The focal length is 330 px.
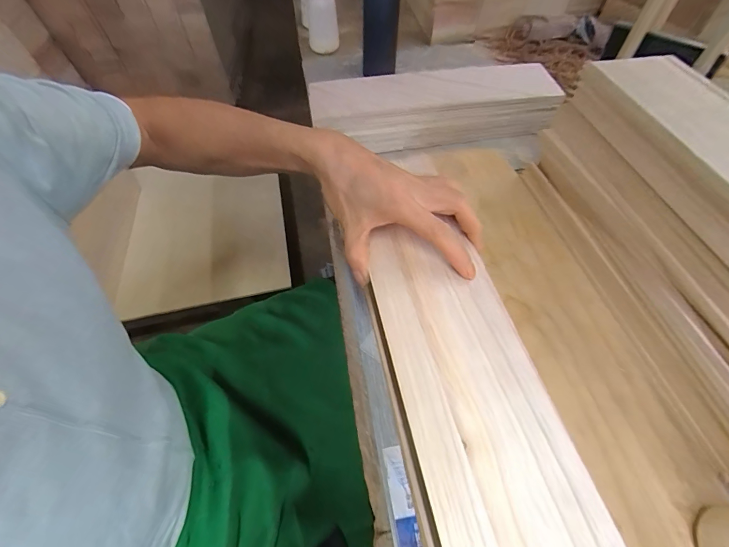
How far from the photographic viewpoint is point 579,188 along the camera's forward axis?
0.38 m

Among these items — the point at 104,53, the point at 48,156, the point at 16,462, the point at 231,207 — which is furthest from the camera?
the point at 104,53

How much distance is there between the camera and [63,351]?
0.21m

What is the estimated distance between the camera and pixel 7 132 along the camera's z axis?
0.23 metres

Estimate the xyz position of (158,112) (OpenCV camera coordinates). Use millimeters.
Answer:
(-201, -157, 324)

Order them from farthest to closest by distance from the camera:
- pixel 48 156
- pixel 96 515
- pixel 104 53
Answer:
1. pixel 104 53
2. pixel 48 156
3. pixel 96 515

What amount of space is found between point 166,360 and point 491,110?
544 mm

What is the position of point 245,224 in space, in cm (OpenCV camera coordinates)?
(-27.2, -11.2, 76.0)

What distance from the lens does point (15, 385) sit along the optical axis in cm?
17.0

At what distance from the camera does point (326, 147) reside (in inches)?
10.81

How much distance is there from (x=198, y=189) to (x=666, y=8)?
922 mm

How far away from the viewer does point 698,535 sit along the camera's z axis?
255 millimetres

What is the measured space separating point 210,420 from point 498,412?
0.29m

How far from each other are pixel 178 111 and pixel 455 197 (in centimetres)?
28.0

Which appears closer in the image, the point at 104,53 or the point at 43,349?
the point at 43,349

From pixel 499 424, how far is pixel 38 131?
38.2 cm

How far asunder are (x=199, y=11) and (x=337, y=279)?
1.54 metres

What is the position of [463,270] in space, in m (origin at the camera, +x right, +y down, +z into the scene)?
(0.080, -0.002, 0.267)

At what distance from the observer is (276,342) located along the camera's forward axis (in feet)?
1.53

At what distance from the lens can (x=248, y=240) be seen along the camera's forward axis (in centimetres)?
74.2

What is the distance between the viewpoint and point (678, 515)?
0.27 metres

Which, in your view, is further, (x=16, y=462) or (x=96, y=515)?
(x=96, y=515)

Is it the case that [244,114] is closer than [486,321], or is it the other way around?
[486,321]
